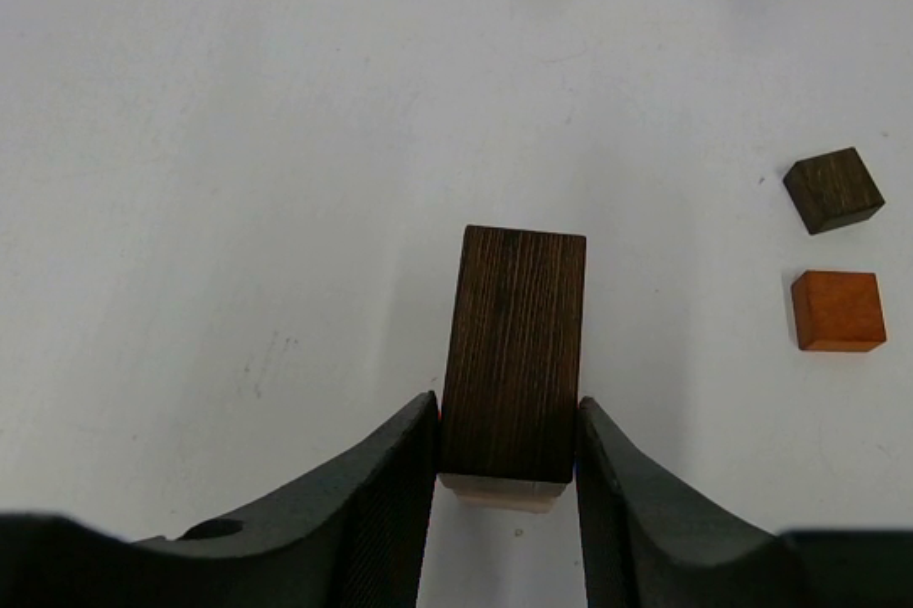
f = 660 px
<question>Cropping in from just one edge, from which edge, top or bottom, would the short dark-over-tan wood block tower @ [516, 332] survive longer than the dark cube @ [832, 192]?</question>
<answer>top</answer>
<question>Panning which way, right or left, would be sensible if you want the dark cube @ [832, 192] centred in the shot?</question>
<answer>right</answer>
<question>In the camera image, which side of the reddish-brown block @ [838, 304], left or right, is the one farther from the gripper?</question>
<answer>right</answer>
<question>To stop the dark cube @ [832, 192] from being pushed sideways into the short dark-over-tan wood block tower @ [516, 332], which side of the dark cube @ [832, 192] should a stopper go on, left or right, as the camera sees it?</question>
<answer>left</answer>
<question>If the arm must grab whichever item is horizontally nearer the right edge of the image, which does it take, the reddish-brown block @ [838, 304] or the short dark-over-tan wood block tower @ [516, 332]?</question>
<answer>the reddish-brown block</answer>
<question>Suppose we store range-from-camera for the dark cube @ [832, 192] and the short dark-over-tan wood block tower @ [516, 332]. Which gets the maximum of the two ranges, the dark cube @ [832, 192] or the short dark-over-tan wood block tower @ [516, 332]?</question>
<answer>the dark cube</answer>
